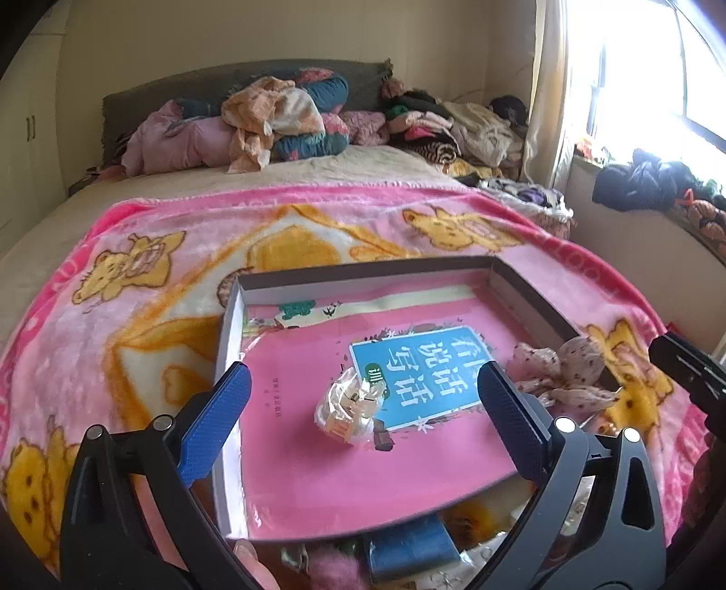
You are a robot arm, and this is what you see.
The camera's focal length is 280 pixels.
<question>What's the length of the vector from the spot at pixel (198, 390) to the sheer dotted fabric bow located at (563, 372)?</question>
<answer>~301 mm</answer>
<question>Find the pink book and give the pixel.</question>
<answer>(295, 454)</answer>
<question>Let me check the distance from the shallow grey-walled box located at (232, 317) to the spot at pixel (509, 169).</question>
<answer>~1799 mm</answer>
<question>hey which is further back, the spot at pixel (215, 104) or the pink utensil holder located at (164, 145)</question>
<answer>This photo doesn't show any pink utensil holder.</answer>
